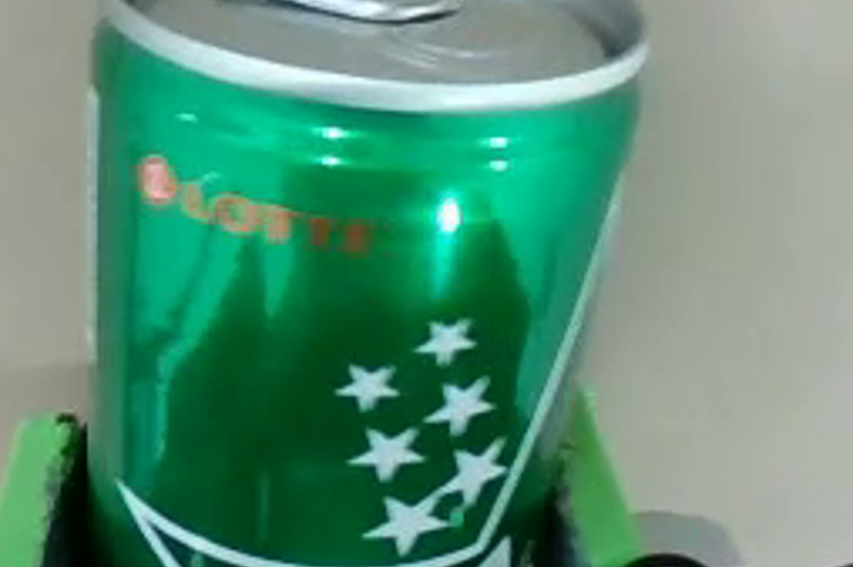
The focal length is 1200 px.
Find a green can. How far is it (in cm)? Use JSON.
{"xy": [364, 129], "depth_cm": 9.0}
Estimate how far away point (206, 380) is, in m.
0.10
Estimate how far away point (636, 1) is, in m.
0.13
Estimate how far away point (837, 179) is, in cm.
14.0
